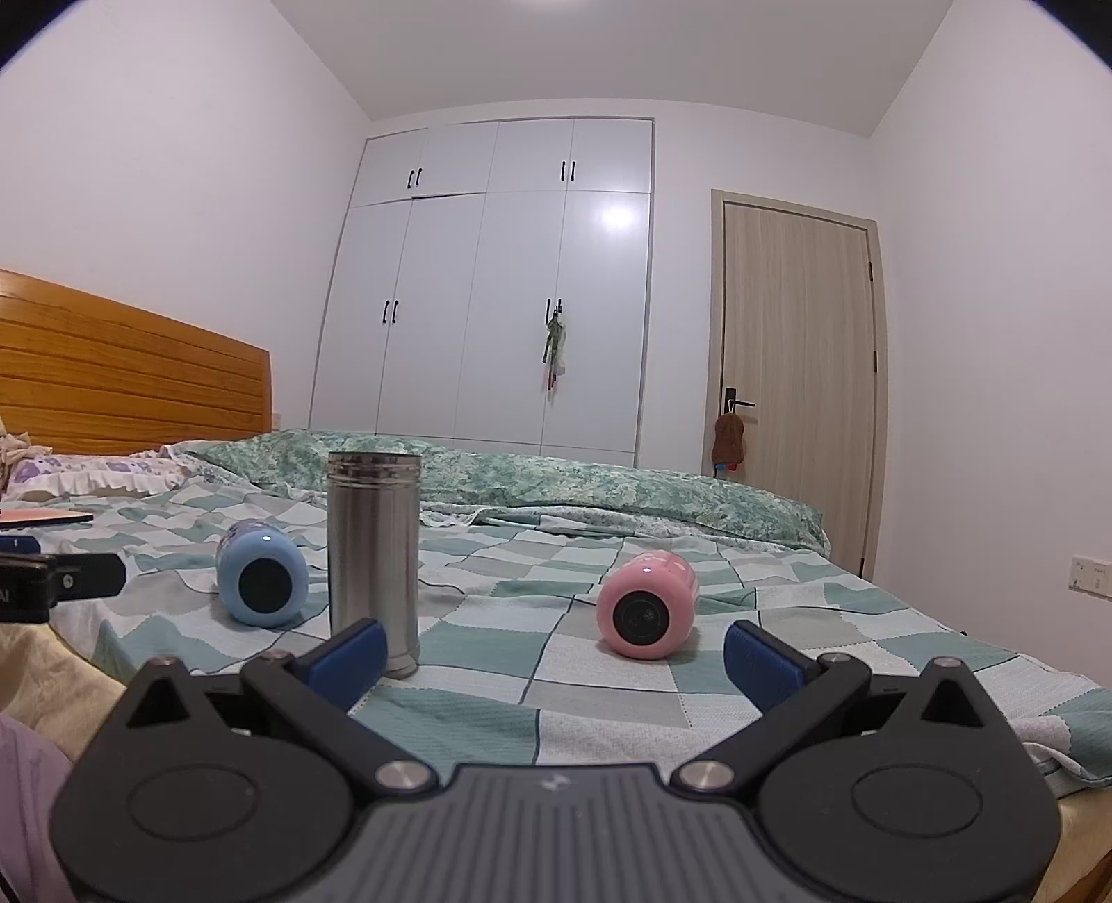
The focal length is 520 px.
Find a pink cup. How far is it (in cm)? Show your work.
Location: (646, 603)
Endpoints: (599, 597), (694, 611)
Apparent size = sqrt((694 - 599)**2 + (611 - 597)**2) = 96 px
Real size ~ 7.8 cm
Distance = focal length * real size / apparent size = 520 * 7.8 / 96 = 42.2 cm
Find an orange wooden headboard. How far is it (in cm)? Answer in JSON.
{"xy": [160, 383], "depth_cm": 140.8}
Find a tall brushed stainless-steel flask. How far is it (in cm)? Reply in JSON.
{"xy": [372, 490], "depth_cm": 30.4}
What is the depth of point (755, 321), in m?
2.226
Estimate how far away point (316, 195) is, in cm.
221.0
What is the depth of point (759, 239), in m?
2.200
